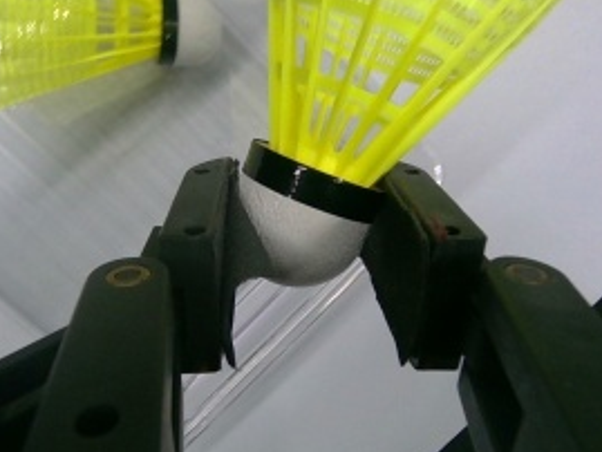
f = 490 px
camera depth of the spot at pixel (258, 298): 21.7 centimetres
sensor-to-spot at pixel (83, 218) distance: 19.9 centimetres
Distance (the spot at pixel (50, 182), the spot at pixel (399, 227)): 16.1 centimetres
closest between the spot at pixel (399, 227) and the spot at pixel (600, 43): The spot at pixel (399, 227)
